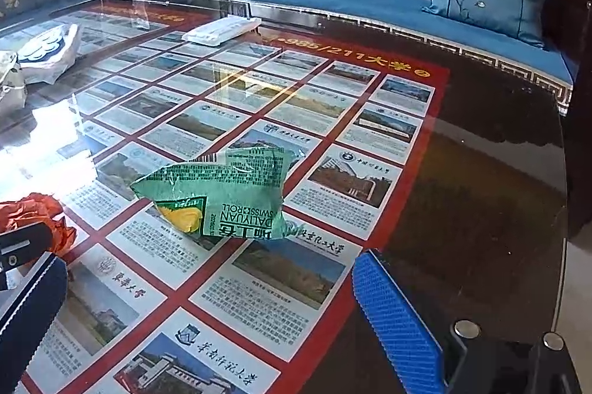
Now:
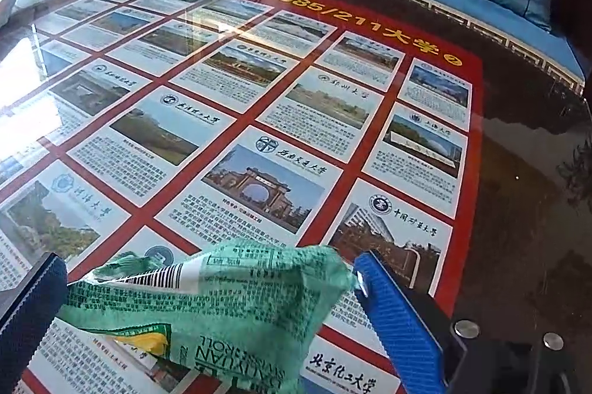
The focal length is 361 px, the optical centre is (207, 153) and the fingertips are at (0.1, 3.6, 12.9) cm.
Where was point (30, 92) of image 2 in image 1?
[104, 106]
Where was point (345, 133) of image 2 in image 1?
[325, 120]
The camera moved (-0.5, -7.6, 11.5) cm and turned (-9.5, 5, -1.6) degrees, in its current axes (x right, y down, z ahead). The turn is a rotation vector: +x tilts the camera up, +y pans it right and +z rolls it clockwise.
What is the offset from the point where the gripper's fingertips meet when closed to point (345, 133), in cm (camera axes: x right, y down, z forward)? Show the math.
In image 1: (325, 120)
Lens distortion: small
Corrected for the turn = (325, 120) rotated by (9.5, -5, 1.6) degrees = (295, 63)
Disparity in y = 63 − 133 = -70 px
Pixels from centre = 63 − 153 = -90 px
Depth = (focal length × move down − pixels from centre × move ahead) / disparity = (361 × (-7.6) − (-90) × 11.5) / (-70) = (-2743.6 − (-1035)) / (-70) = -1708.6 / (-70) = 24.4 cm
Right of the camera ≈ 9.8 cm
Down from the camera ≈ -1.5 cm
Offset = (right, down, depth) − fingertips = (9.8, -1.5, 24.4) − (0.1, 3.6, 12.9) = (9.7, -5.1, 11.5) cm
Between the fingers? no
